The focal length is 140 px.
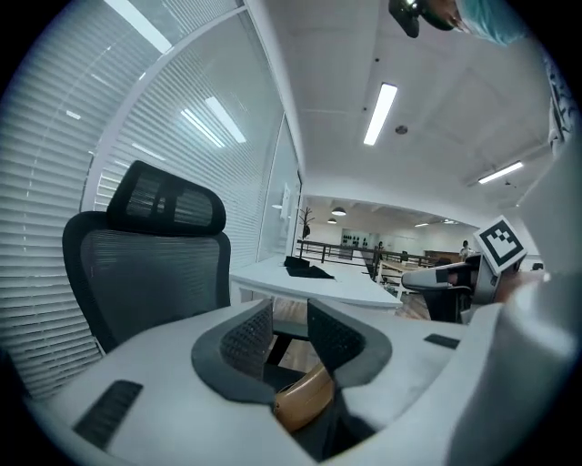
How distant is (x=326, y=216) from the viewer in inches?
169.27

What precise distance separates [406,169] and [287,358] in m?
4.56

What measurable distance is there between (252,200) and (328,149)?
123.06 inches

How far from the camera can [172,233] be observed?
1.093 ft

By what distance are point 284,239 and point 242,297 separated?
1371 millimetres

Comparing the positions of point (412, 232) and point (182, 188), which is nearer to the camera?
point (182, 188)

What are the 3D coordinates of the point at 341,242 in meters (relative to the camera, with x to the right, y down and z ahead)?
(1.652, 0.335, 4.196)

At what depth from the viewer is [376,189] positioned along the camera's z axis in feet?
10.16

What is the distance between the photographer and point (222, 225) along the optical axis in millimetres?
470

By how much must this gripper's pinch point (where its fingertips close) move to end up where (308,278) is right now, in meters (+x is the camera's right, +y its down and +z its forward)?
(0.130, 0.274, 0.834)

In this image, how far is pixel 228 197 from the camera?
2.363 feet

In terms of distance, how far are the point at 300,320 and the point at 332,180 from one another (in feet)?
10.32

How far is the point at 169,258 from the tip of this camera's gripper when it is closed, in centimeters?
40.9

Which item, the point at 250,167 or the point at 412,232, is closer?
the point at 250,167

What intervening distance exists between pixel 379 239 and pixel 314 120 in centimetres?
382.3

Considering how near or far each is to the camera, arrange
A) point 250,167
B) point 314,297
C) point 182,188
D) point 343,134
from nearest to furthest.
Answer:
point 182,188, point 314,297, point 250,167, point 343,134

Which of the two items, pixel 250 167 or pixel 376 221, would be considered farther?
pixel 376 221

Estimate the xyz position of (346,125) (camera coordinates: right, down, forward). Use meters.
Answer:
(1.134, -2.108, 2.194)

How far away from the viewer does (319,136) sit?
274.2 centimetres

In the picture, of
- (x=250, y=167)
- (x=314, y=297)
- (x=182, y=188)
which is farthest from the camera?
(x=250, y=167)

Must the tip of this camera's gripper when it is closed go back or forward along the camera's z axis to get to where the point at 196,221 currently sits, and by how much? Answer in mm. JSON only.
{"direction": "forward", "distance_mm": 294}

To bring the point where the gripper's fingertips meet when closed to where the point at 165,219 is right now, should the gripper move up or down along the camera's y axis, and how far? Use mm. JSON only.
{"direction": "up", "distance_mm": 87}

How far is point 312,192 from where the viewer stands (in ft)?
11.20

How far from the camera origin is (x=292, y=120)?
5.322 feet

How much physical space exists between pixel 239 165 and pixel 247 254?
0.64 meters

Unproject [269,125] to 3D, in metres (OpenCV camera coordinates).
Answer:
(-0.174, -0.949, 1.036)

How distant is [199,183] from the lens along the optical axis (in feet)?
1.66
